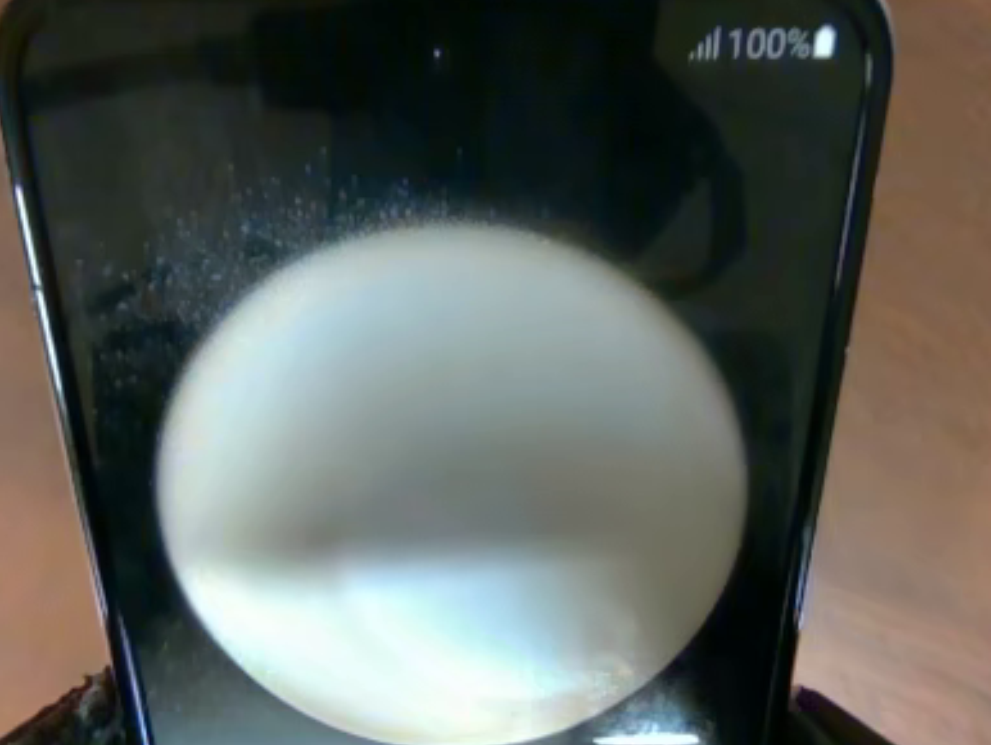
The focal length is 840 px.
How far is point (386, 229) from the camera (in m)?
0.08
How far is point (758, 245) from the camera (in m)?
0.08
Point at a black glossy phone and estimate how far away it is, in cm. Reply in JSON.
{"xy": [250, 116], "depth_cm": 7.5}
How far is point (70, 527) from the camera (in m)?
0.18
